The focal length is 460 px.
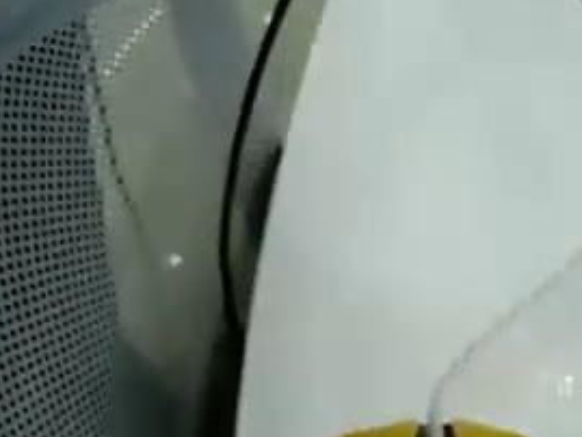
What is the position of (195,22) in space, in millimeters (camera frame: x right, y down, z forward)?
(-58, -104, 232)

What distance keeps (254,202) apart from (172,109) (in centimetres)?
7.9

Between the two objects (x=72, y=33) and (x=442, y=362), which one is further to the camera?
(x=442, y=362)

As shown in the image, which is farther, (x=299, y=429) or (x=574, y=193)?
(x=574, y=193)

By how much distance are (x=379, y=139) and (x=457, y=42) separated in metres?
0.220

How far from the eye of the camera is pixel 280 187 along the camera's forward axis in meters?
0.281

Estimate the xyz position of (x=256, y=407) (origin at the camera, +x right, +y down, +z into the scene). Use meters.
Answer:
(-0.020, 0.086, 0.199)

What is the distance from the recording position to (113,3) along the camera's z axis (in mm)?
175

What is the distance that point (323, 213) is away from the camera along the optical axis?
27.5 cm

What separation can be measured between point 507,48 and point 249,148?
0.365 metres

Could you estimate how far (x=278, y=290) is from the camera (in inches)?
9.38

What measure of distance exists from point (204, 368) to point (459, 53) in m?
0.401

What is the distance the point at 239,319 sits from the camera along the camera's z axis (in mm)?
230

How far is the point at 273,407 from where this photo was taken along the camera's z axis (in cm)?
20.0

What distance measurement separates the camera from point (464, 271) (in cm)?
26.6

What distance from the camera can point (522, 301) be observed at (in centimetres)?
25.8

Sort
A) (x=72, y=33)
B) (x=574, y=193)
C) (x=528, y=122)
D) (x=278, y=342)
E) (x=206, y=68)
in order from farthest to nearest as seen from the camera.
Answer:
1. (x=528, y=122)
2. (x=574, y=193)
3. (x=206, y=68)
4. (x=278, y=342)
5. (x=72, y=33)

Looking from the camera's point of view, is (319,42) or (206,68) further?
(319,42)

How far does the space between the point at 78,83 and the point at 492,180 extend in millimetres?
289

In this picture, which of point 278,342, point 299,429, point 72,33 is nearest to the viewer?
point 72,33

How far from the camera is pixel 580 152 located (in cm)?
37.6

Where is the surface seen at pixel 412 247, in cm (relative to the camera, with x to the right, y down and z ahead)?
(7.3, 1.8, 27.0)

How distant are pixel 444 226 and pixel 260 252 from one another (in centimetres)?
12.1
